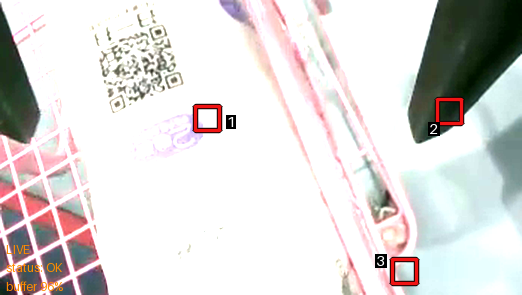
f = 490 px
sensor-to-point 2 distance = 10.7 centimeters
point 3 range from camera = 85.0 centimeters
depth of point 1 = 15.2 centimeters
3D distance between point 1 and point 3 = 77.7 centimeters
